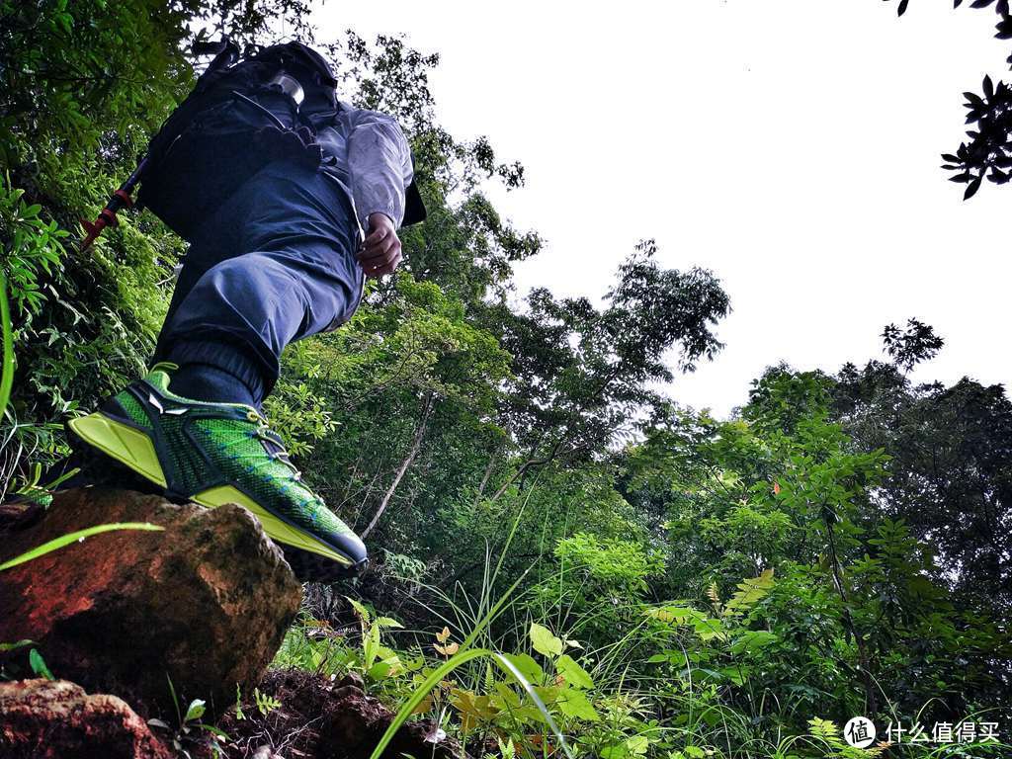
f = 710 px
Give me the longest visible dimension of the shoe sole.
A) 292 millimeters
B) 1178 millimeters
C) 587 millimeters
-> A) 292 millimeters
Okay, and how long is the green knit shoe upper?
A) 190 millimeters
B) 134 millimeters
C) 269 millimeters
D) 94 millimeters
-> C) 269 millimeters
Edge to edge, how wide is the green knit shoe upper?
A) 443 millimeters
B) 210 millimeters
C) 99 millimeters
D) 938 millimeters
-> C) 99 millimeters
How far does the green knit shoe upper lie from the point of view of this shot?
A) 369 millimeters
B) 1139 millimeters
C) 648 millimeters
-> C) 648 millimeters
